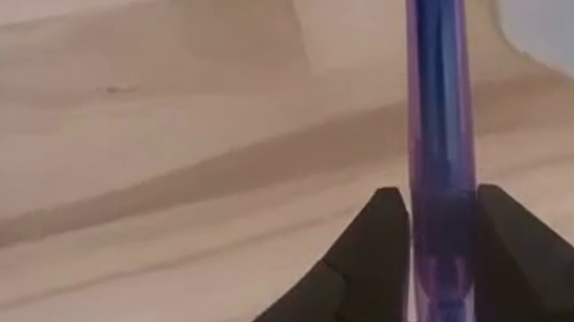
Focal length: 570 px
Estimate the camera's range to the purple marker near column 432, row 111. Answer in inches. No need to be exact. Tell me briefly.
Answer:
The depth of the purple marker near column 432, row 111 is 4 in.
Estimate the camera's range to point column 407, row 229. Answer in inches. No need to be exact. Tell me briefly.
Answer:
The depth of point column 407, row 229 is 3 in.
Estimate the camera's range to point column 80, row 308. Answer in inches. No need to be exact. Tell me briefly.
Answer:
The depth of point column 80, row 308 is 12 in.
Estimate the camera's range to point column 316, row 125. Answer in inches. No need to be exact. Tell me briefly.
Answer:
The depth of point column 316, row 125 is 11 in.
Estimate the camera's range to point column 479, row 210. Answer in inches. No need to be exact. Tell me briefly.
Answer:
The depth of point column 479, row 210 is 4 in.
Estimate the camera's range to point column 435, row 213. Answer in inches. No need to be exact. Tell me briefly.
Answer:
The depth of point column 435, row 213 is 4 in.
